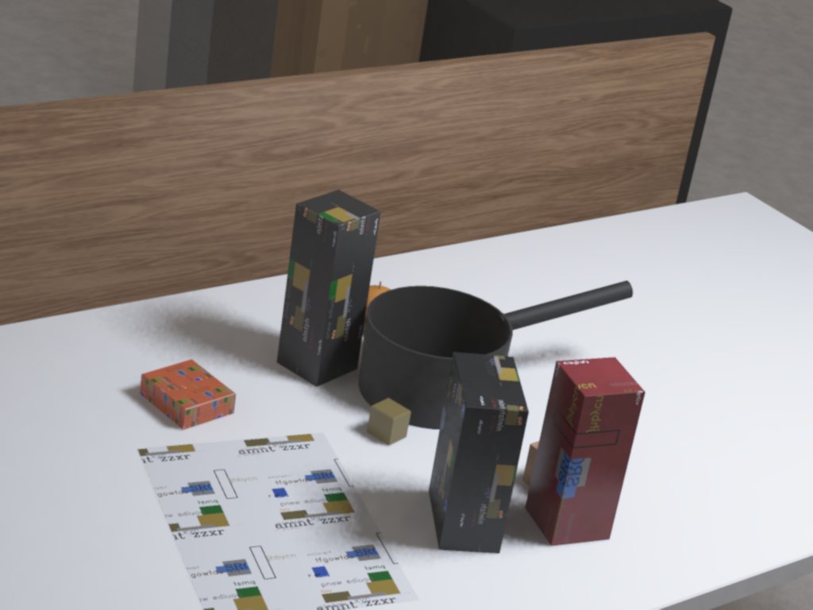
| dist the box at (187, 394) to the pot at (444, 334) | 35 centimeters |
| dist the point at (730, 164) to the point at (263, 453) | 369 centimeters |
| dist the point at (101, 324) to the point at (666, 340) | 72 centimeters |
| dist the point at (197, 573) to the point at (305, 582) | 10 centimeters |
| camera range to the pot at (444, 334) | 207 centimeters |
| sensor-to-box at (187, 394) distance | 189 centimeters |
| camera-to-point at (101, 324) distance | 205 centimeters |
